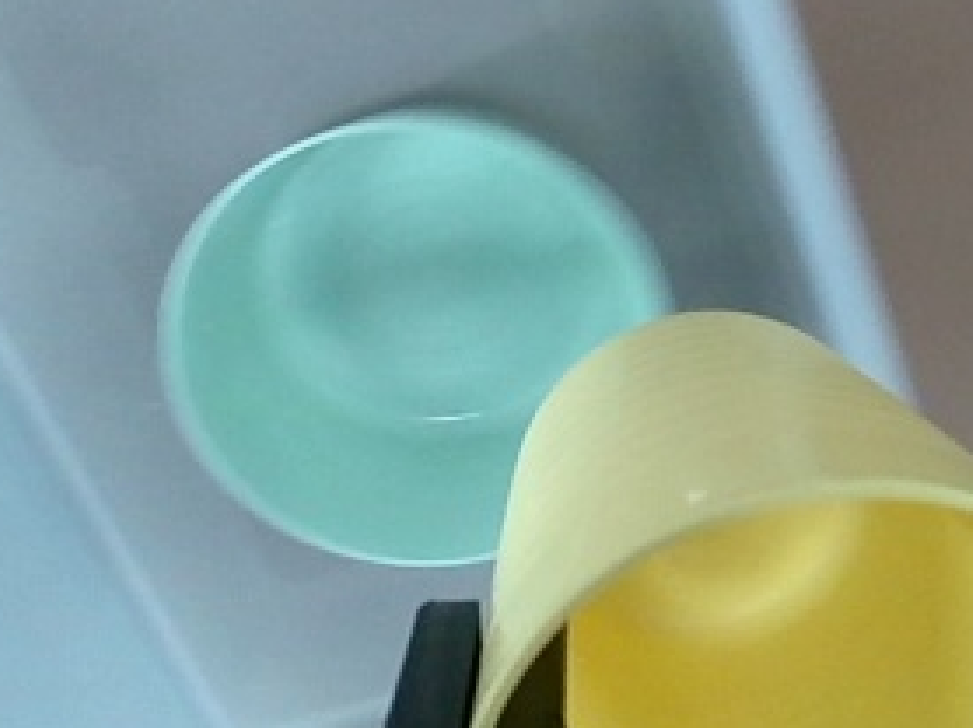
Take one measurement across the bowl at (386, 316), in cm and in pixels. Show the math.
Physical span ~ 12.1 cm
Edges: (254, 514), (523, 139)
Span in pixels = sqrt((523 - 254)**2 + (514 - 139)**2) = 462 px
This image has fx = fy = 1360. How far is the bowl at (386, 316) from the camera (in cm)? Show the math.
Distance from the camera = focal length * physical span / span in pixels = 1360 * 12.1 / 462 = 35.6 cm
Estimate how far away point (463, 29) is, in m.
0.34
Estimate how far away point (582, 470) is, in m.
0.16
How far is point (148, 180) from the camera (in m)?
0.36
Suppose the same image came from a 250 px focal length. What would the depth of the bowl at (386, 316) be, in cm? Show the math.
Distance from the camera = focal length * physical span / span in pixels = 250 * 12.1 / 462 = 6.5 cm
